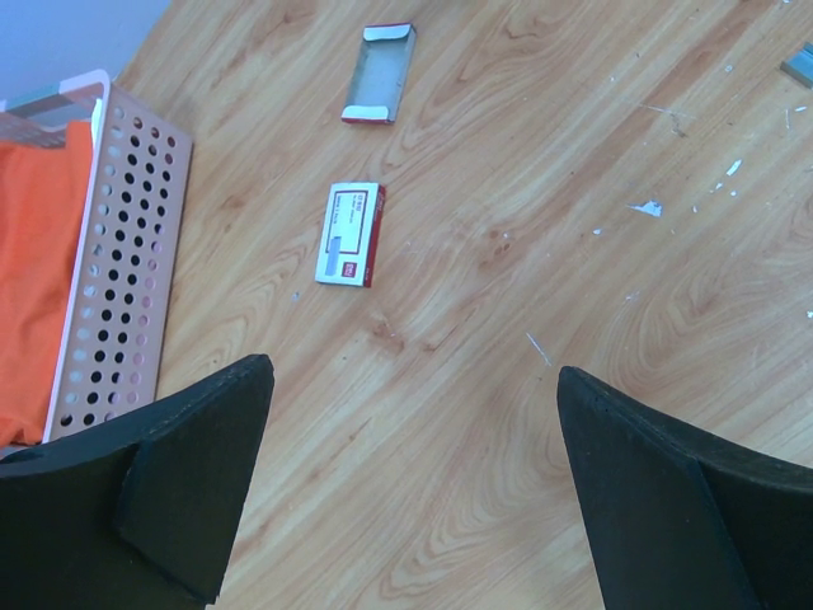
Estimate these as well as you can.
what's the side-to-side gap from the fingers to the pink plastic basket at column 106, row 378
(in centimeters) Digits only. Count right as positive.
-22.6
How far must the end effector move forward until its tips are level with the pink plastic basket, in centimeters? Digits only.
10.5
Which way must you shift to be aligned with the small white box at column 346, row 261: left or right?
left
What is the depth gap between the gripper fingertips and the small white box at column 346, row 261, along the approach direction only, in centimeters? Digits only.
14.9
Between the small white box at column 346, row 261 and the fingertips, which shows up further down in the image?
the fingertips
